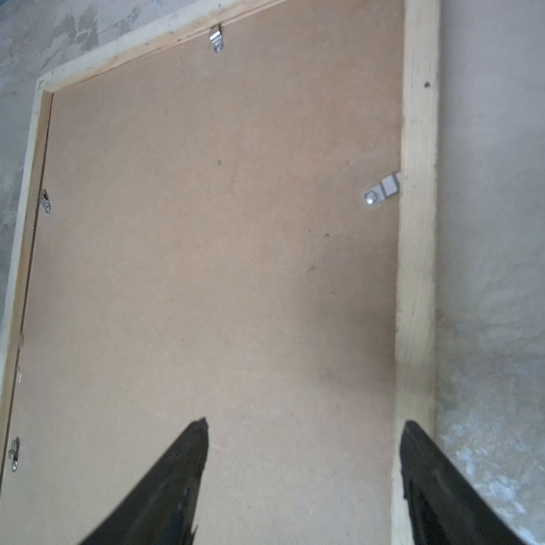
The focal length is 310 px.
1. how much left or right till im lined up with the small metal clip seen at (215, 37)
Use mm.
left: 58 mm
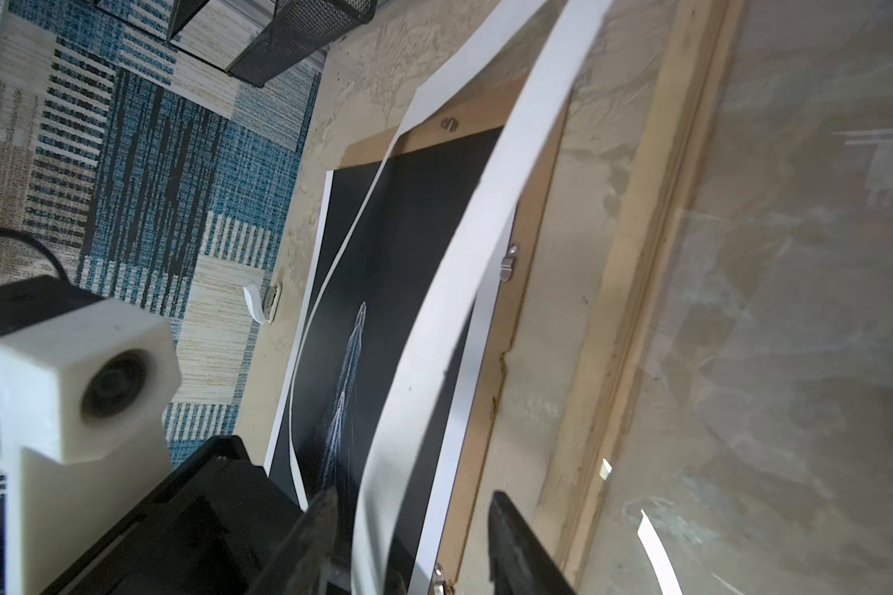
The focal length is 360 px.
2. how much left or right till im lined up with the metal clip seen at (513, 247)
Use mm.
right: 66 mm
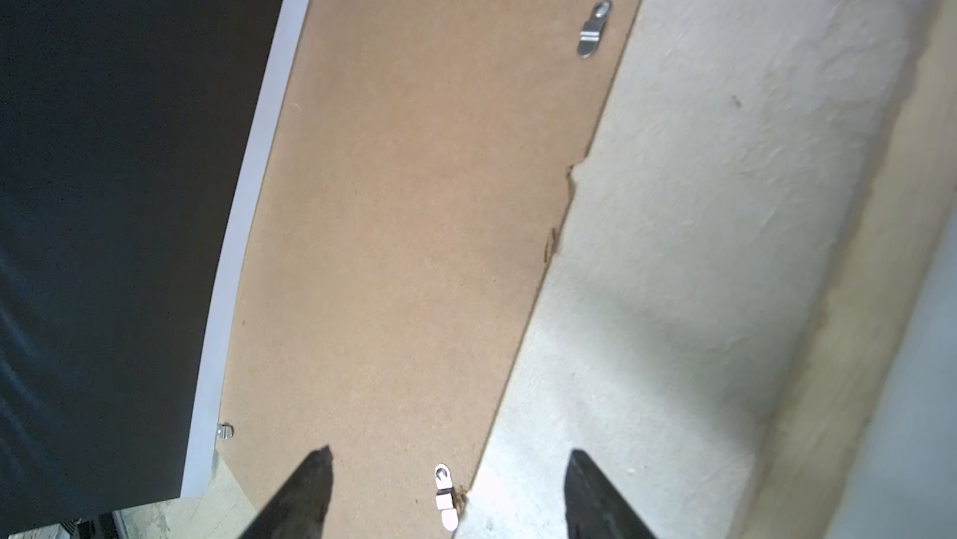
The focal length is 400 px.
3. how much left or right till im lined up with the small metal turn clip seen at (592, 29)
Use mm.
right: 62 mm
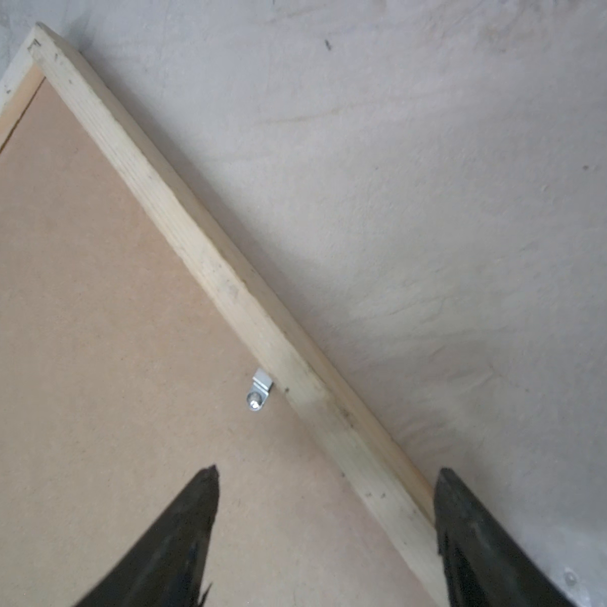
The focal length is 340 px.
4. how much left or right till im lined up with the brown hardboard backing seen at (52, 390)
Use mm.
left: 141 mm
